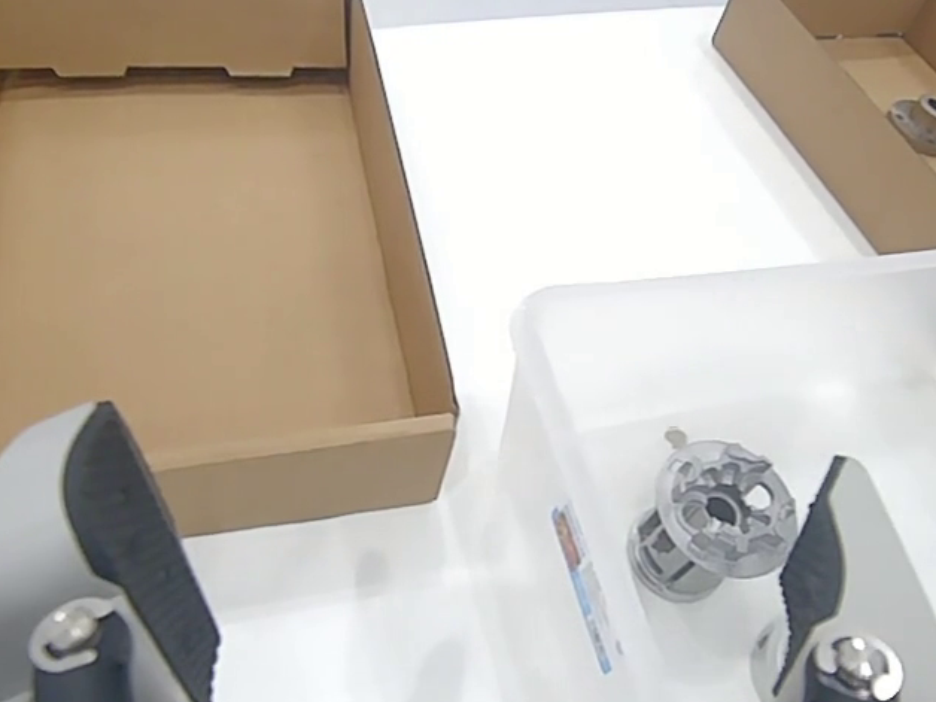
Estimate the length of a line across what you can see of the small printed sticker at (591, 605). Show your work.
Real span ≈ 5.6 cm
Edges: (559, 506), (613, 670)
Span in pixels = sqrt((613 - 559)^2 + (670 - 506)^2) = 173 px
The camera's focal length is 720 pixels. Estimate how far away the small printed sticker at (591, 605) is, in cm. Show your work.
Distance from the camera = focal length * real span / span in pixels = 720 * 5.6 / 173 = 23.3 cm
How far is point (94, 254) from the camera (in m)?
0.363
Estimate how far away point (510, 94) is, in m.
0.463
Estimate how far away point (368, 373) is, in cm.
34.8
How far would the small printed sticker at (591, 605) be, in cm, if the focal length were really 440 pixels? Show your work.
Distance from the camera = focal length * real span / span in pixels = 440 * 5.6 / 173 = 14.2 cm
